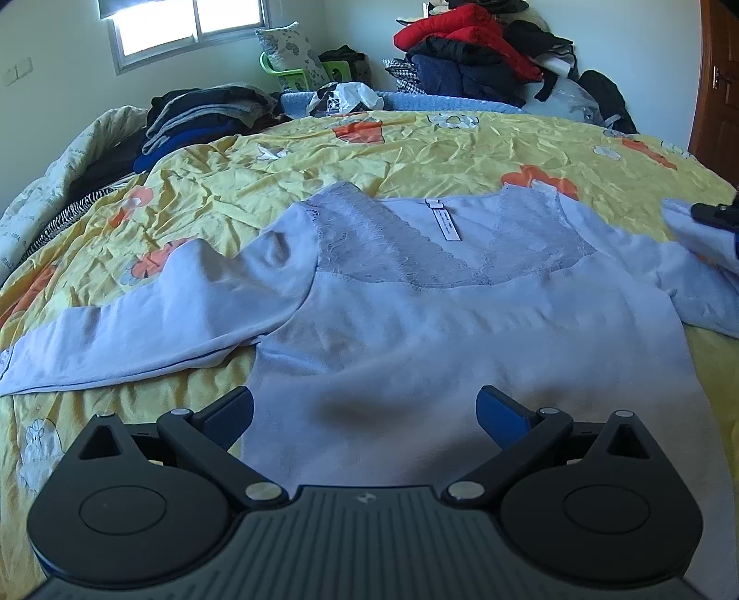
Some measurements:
Along the optical axis, the surface at x=130, y=234 lies beyond the surface at x=427, y=443 by 0.195 m.
Seen from the camera, the surface at x=485, y=153 lies at a depth of 0.438 m.
In this image, the yellow floral bedspread at x=416, y=153 is behind the surface at x=653, y=221 by roughly 0.144 m.
Between the surface at x=233, y=326 and the surface at x=184, y=150, the one more in the foreground is the surface at x=233, y=326.
Measured point to point, the yellow floral bedspread at x=416, y=153 and the surface at x=275, y=144 are 0.250 m apart.
The distance from the camera to the surface at x=275, y=144 is 0.529 m.
